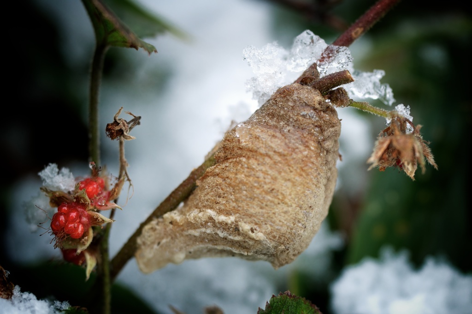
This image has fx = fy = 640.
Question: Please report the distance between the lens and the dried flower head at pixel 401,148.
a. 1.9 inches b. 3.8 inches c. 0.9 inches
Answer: b. 3.8 inches

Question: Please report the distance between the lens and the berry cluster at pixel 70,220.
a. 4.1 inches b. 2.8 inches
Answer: a. 4.1 inches

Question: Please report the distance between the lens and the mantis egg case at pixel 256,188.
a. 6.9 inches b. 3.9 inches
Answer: b. 3.9 inches

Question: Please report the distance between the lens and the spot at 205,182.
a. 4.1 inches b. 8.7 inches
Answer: a. 4.1 inches

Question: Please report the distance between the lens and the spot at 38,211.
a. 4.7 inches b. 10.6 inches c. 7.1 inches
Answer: a. 4.7 inches

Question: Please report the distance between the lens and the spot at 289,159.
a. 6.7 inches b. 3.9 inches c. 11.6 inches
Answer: b. 3.9 inches

